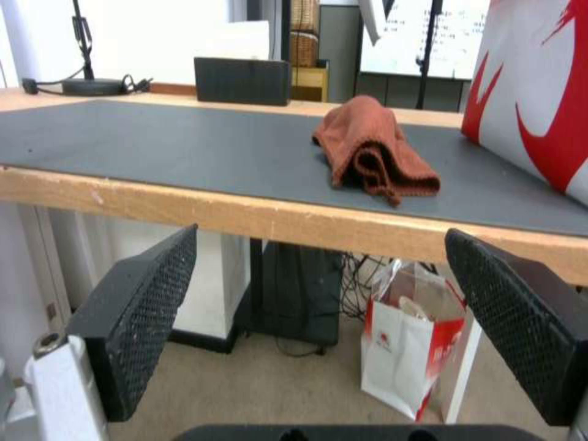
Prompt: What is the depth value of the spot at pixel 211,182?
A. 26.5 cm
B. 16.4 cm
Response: A. 26.5 cm

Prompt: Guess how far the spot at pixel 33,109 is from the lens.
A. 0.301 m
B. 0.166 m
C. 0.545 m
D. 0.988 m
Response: C. 0.545 m

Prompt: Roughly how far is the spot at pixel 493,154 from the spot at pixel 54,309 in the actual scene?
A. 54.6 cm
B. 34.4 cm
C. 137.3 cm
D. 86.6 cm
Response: C. 137.3 cm

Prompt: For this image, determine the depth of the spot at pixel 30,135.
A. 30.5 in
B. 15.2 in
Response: B. 15.2 in

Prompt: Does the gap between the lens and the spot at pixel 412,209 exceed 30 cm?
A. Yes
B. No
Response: B. No

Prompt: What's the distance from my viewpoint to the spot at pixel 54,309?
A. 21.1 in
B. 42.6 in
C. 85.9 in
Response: B. 42.6 in

